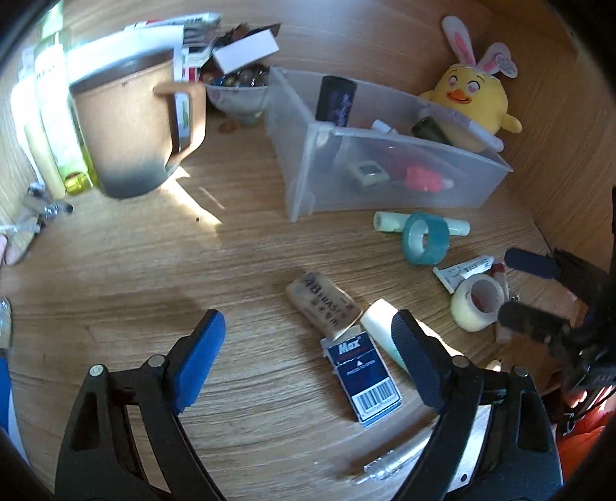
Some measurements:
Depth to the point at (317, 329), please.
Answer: 5.1 inches.
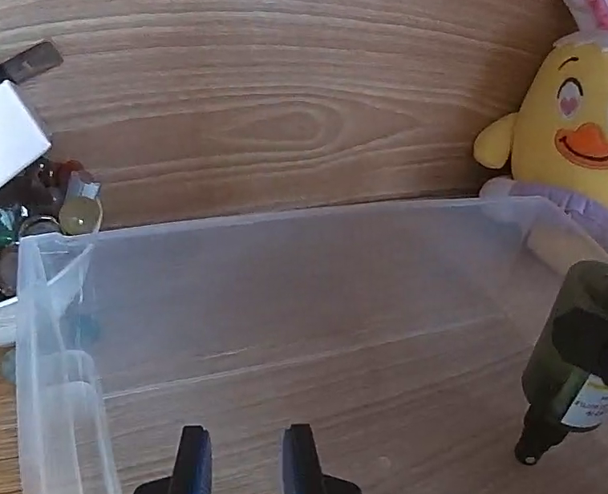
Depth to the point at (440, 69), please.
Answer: 12.8 inches.
